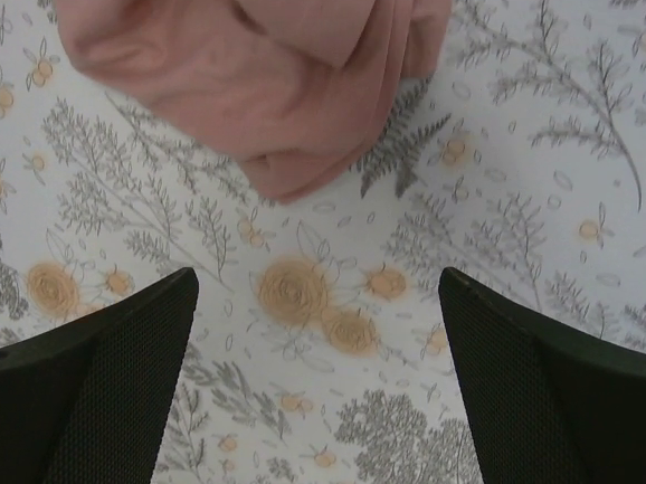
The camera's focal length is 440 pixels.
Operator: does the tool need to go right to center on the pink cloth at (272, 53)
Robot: No
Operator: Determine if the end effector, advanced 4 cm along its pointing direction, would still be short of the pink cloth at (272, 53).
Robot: Yes
